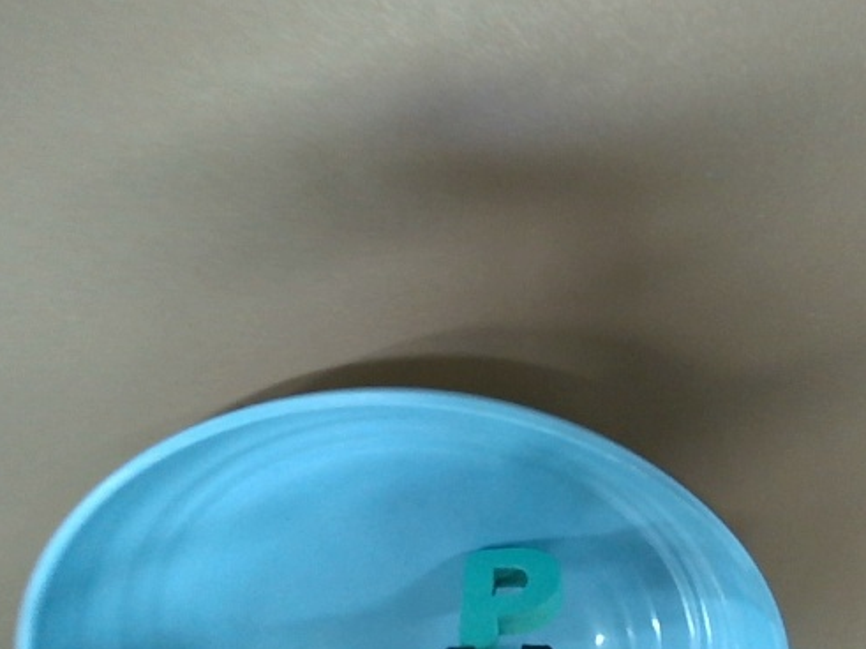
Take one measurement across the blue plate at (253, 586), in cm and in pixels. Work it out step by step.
Real size ≈ 17.1 cm
Opposite edges: (21, 618), (757, 571)
Apparent size = √((757 − 21)² + (618 − 571)²) = 737 px
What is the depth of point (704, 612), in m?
0.18
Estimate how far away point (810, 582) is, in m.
0.20
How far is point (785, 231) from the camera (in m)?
0.15
